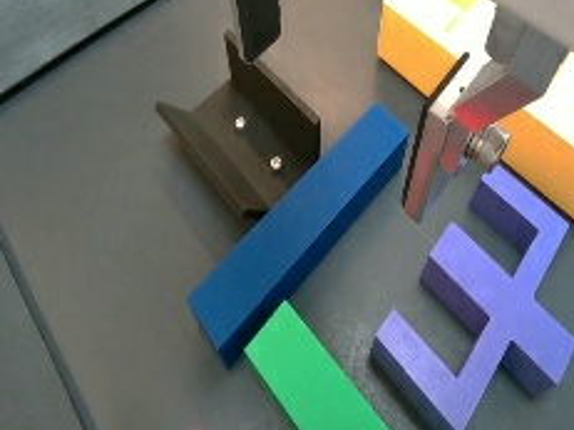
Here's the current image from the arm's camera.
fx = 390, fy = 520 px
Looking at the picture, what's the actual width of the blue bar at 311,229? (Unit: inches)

1.9in

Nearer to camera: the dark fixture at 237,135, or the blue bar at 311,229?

The blue bar

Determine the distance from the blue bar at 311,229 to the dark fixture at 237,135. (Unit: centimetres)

12.0cm

